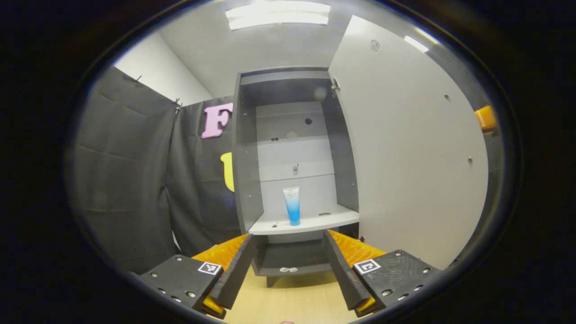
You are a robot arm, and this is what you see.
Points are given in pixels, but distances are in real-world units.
Query: What's the spatial distance between the spot at pixel 215,68 and the spot at pixel 219,91?
Result: 0.728 metres
Query: what depth is the spot at pixel 290,157 at
Result: 0.732 metres
Query: Now find how far the spot at pixel 316,142 is from the spot at pixel 321,133.
Result: 0.067 metres
Query: How far back from the lens is the spot at pixel 217,86?
Result: 2.226 metres
Query: How far away from the viewer does the spot at pixel 219,91 sit?
Result: 2.404 metres
Query: How far is it from the spot at pixel 277,175 over to the spot at pixel 290,157?
Result: 0.121 metres
